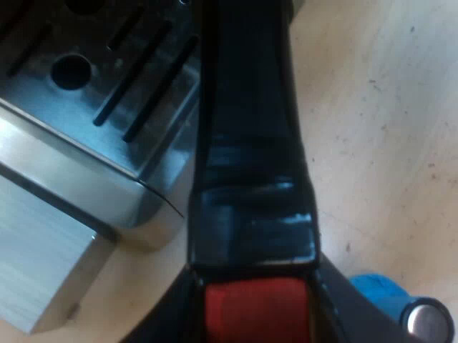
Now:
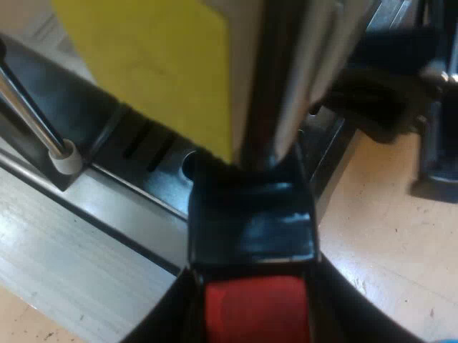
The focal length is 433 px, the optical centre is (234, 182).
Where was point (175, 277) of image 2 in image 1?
on the gripper
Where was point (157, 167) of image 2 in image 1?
[20, 71]
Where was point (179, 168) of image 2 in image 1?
[47, 73]
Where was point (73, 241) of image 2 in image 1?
out of view
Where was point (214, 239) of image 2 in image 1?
moved
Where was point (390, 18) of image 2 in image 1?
out of view
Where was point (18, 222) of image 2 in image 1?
out of view
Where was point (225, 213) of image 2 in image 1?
moved
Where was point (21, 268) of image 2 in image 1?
out of view
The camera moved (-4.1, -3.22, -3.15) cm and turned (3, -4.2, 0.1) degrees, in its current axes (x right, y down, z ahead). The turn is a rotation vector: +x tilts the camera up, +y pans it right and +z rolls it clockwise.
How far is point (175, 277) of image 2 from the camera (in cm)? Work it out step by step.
In image 1: it moves with the camera, so can't triangulate
Depth ≈ 9.9 cm
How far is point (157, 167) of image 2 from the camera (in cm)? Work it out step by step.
In image 1: (20, 71)
Lens distortion: small
Corrected for the turn = (20, 71) rotated by (-3, 4.2, -0.1) degrees = (60, 98)
Shift in x = 60 - 157 = -97 px
Pixels from centre = 60 - 234 = -174 px
Depth = (focal length * move right - pixels from centre * move ahead) / shift = (433 * (-4.1) - (-174) * (-3.15)) / (-97) = (-1775.3 - 548.1) / (-97) = -2323.4 / (-97) = 24.0 cm
